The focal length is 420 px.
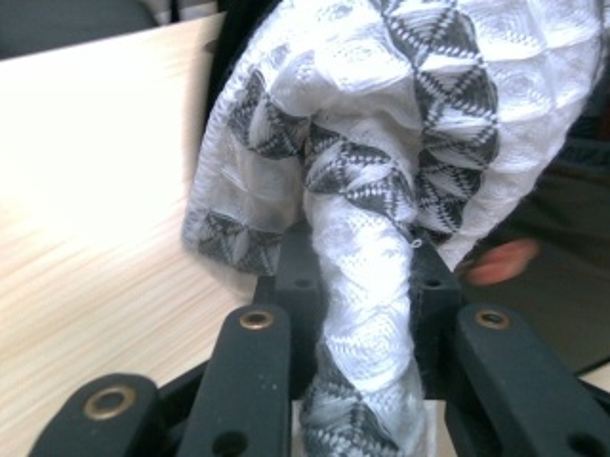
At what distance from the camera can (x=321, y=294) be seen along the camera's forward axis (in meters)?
0.08

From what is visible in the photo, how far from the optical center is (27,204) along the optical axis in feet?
0.79

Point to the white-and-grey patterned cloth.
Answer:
[401,143]

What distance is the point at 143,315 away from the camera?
0.20 m

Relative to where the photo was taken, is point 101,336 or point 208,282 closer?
point 101,336

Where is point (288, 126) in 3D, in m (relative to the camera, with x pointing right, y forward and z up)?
(-0.003, 0.086, 0.021)

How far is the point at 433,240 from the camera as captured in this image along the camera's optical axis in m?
0.10

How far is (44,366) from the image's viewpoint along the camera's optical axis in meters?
0.18

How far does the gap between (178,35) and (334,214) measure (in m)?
0.43

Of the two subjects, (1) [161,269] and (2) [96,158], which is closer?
(1) [161,269]

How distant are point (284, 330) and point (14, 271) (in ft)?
0.66

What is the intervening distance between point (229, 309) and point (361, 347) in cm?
14.3

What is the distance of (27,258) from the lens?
0.702ft

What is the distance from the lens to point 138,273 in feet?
0.70

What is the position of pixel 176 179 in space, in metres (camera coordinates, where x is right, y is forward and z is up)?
(-0.083, 0.269, 0.032)

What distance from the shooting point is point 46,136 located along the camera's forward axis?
0.944ft

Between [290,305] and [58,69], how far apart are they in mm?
377

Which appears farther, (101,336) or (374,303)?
(101,336)
